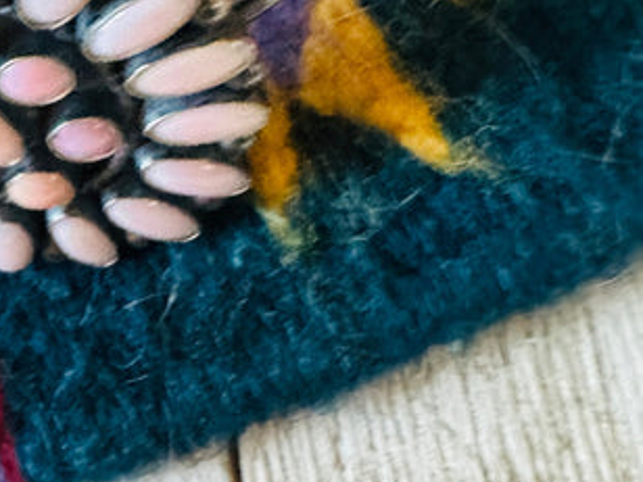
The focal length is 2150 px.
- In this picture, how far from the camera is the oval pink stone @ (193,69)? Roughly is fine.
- 21 centimeters
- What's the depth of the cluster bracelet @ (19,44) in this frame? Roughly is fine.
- 22 centimeters
